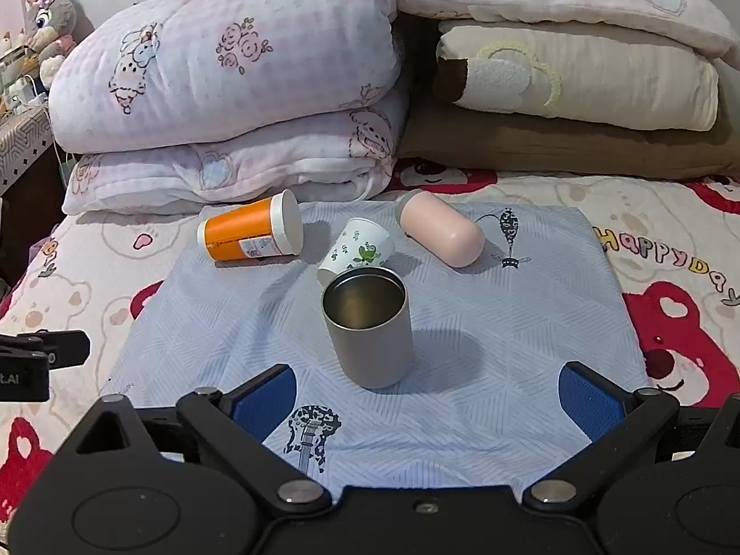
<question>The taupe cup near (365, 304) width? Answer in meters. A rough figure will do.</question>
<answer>0.07 meters</answer>
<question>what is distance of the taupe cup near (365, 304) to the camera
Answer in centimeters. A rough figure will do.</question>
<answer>38 centimeters</answer>
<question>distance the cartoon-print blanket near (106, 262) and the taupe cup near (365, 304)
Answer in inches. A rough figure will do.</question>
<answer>20 inches</answer>
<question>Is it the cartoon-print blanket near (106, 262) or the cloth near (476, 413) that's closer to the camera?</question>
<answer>the cloth</answer>
